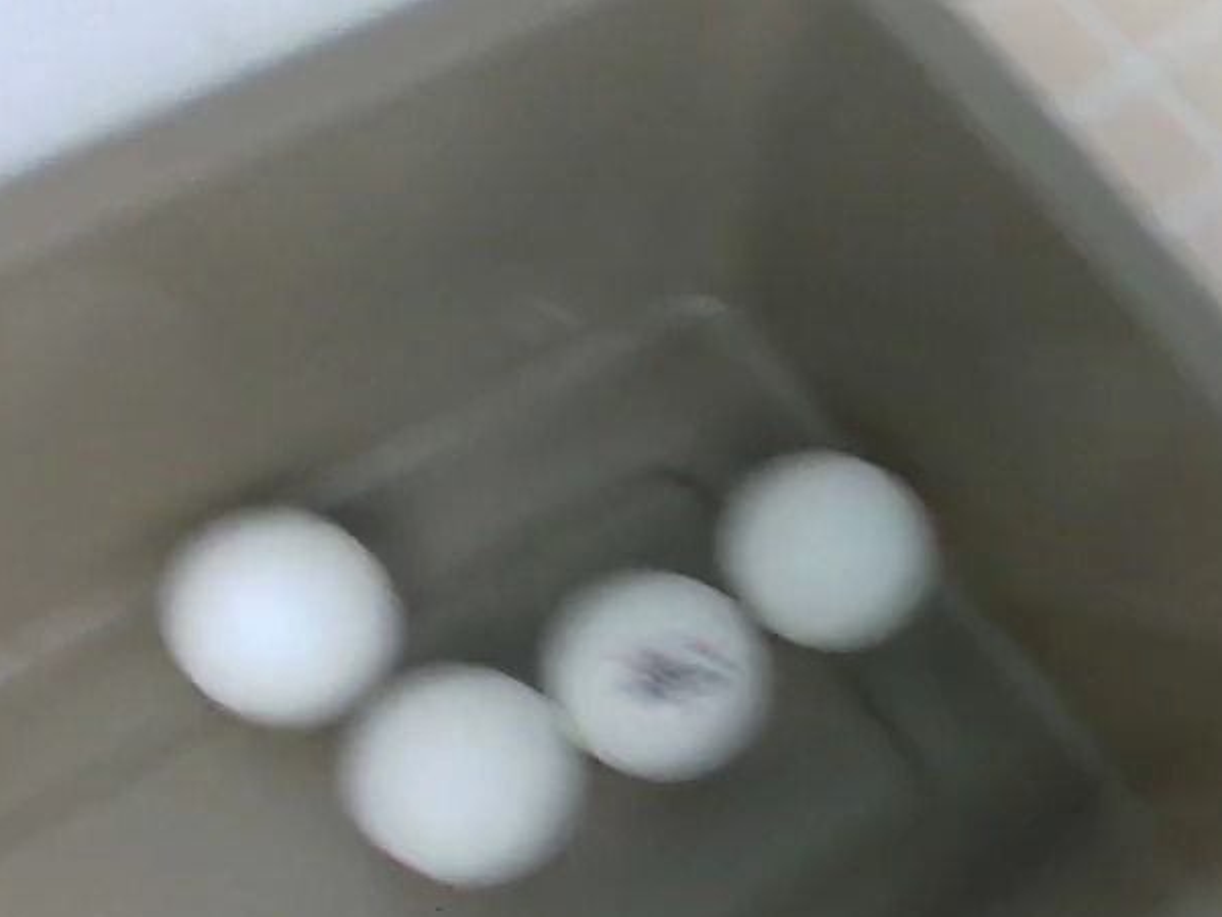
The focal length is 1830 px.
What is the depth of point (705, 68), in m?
0.364
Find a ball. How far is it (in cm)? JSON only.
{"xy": [457, 767], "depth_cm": 32.8}
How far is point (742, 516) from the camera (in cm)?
37.1
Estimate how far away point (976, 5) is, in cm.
47.0
